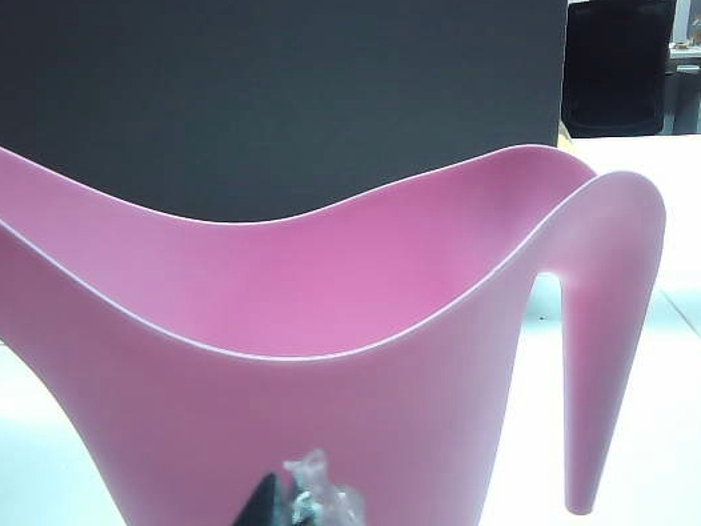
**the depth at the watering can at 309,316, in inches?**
Roughly 10.8 in from the viewpoint.

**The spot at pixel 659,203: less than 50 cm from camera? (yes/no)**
yes

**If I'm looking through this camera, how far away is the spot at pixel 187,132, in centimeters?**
61.0 cm.

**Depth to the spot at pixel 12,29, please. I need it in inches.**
Approximately 22.9 in.

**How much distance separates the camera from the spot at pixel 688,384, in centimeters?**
45.4 cm.

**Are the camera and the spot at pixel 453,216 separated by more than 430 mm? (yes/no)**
no

